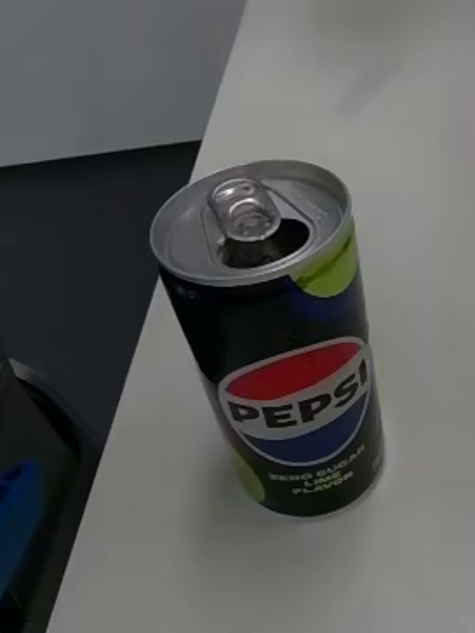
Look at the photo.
Measured point to point, the can at 272,341 and point 327,439 are 4.3 cm apart.
As the crow flies, point 171,486 to point 54,538 is 22.3 cm.
The distance between the lens and the can at 272,341 is 16.8 cm.
The camera's distance to point 65,472 comes out to 45.0 cm.
The depth of point 108,192 exceeds that of point 115,616 by 175.7 cm.
From the lens, point 150,105 is about 189.6 cm away.
